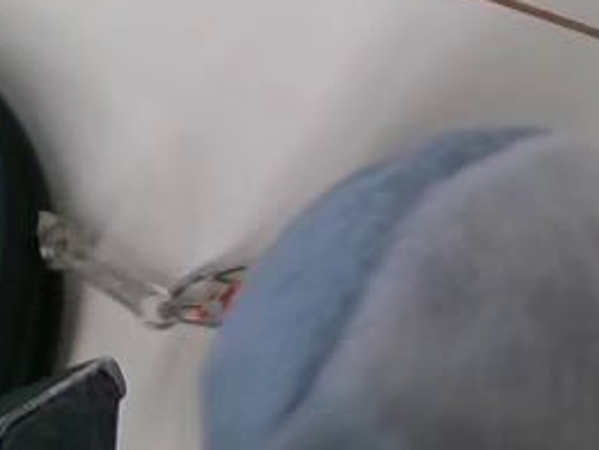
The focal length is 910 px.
The camera sees the surface at [21, 350] at a depth of 17.1cm.
As far as I can tell, the surface at [26, 435] is 7.9cm from the camera.
Measured point to point, the surface at [283, 242] and the surface at [489, 258] are 2.8cm apart.
The surface at [329, 237] lies at a distance from the surface at [239, 377] of about 2.1cm.
From the surface at [26, 435] to the surface at [524, 441] it is 5.4cm.
Relative to the surface at [524, 441], the surface at [283, 242] is further back by 2.1cm.
Looking through the camera, the surface at [239, 377] is about 10.9cm away.
